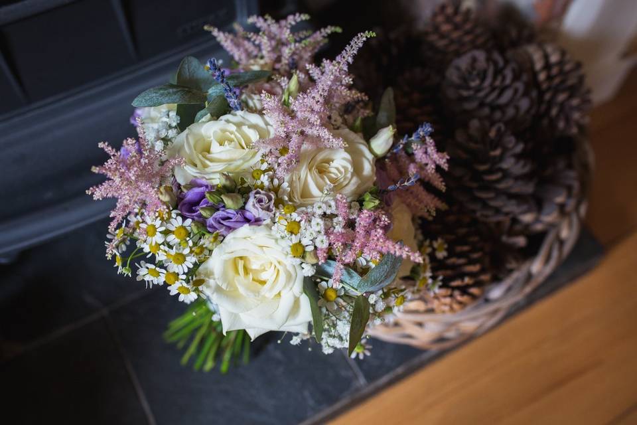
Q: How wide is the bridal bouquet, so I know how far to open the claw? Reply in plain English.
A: Something like 0.263 m.
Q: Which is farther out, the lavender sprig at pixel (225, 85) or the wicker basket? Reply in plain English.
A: The wicker basket is further away.
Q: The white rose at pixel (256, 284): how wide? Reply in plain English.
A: Around 0.084 m, I'd say.
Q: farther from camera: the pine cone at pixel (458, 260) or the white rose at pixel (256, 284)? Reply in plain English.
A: The pine cone, by depth.
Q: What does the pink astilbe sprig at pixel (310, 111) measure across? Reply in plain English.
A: About 0.068 m across.
